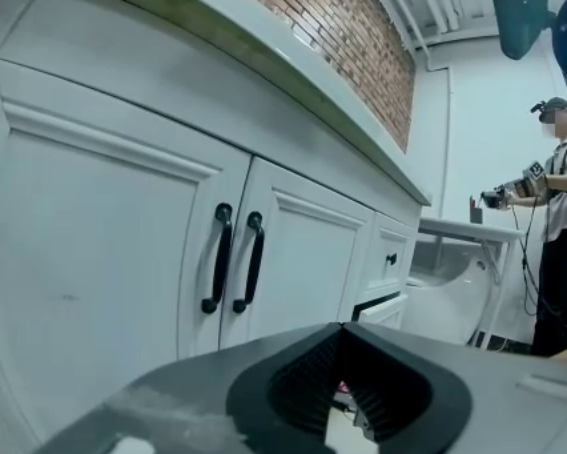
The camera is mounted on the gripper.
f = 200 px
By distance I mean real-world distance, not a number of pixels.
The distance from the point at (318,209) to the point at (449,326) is 84 cm.
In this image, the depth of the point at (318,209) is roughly 30 cm.
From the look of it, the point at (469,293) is 64 cm from the camera.
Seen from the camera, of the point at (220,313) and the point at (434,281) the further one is the point at (434,281).
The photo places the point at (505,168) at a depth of 85 cm.
